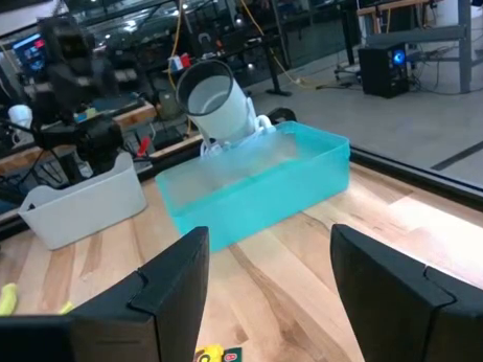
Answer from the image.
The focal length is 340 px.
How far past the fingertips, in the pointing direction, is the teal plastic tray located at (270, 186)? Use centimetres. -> 29.7
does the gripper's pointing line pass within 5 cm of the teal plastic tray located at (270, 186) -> Nope
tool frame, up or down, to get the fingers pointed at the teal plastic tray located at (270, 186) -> down
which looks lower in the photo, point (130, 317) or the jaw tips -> Point (130, 317)
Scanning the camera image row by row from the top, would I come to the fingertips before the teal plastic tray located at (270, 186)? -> Nope
